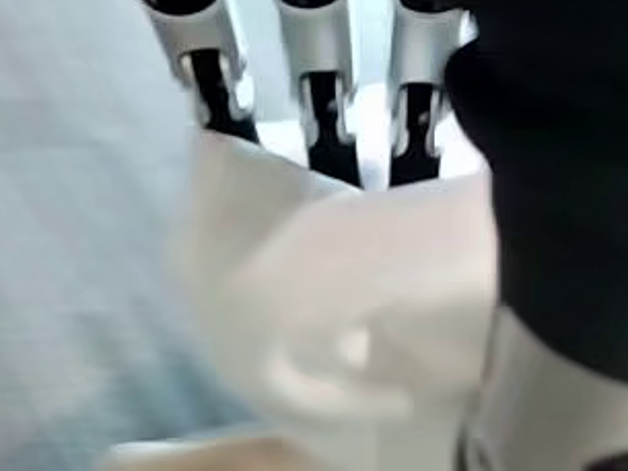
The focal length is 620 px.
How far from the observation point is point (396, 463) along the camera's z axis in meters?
0.145

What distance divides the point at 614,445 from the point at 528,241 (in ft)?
0.118

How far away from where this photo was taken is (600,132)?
62mm

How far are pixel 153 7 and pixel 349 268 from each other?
0.078m

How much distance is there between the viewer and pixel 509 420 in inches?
3.88

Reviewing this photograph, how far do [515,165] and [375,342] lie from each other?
0.087 metres

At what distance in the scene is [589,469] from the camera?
0.096 metres

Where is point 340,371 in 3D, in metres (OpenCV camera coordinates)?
(0.007, 0.032, 0.153)

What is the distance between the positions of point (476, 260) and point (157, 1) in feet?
0.314

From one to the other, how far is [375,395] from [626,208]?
9.5cm

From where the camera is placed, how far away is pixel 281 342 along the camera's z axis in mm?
163

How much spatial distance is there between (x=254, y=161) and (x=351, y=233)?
0.034 m

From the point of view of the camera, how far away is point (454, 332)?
143 millimetres

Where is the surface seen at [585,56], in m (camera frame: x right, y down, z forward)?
(0.027, -0.018, 0.058)

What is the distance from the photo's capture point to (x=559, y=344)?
83mm

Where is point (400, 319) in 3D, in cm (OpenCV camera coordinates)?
(2.1, 2.0, 14.8)

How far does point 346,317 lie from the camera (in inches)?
6.09

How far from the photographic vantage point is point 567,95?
0.205 feet
